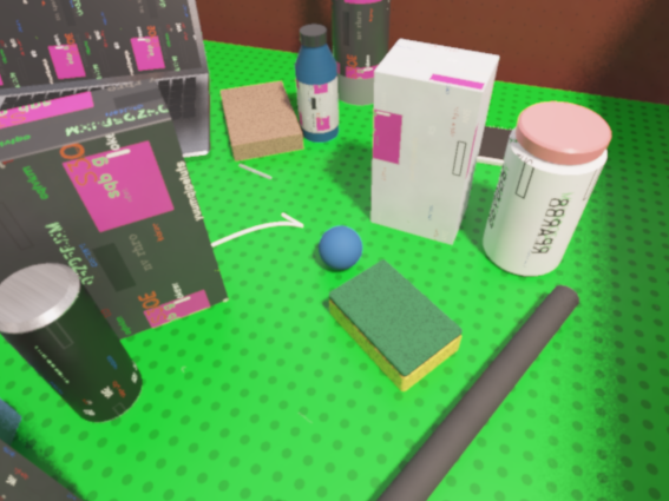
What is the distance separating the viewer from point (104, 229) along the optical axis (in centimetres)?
35.8

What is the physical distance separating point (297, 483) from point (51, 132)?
28.7cm

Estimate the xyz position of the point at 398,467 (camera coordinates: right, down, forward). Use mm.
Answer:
(46, 157, 359)

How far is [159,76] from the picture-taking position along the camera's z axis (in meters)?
0.729

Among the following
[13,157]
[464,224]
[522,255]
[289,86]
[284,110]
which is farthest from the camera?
[289,86]

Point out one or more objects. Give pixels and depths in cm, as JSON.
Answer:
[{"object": "bottle", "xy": [316, 86], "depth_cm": 57.2}, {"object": "sponge", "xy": [394, 323], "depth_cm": 40.7}, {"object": "laptop", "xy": [93, 33], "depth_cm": 69.4}, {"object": "can", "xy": [66, 341], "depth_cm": 31.5}]

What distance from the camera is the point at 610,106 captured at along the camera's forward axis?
665 mm

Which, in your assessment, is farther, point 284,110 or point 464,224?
point 284,110

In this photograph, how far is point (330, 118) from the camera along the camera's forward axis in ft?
2.002

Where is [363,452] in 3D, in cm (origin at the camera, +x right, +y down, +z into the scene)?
(2.2, 14.9, 36.8)

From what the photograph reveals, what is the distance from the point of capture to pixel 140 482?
0.361 meters

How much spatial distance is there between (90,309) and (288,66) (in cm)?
55.6

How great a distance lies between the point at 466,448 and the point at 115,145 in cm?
31.5

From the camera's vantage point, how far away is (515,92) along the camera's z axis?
2.288 ft

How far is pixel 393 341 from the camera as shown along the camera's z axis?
0.396 metres

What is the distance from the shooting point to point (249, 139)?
0.598 meters

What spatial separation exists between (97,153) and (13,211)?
65 mm
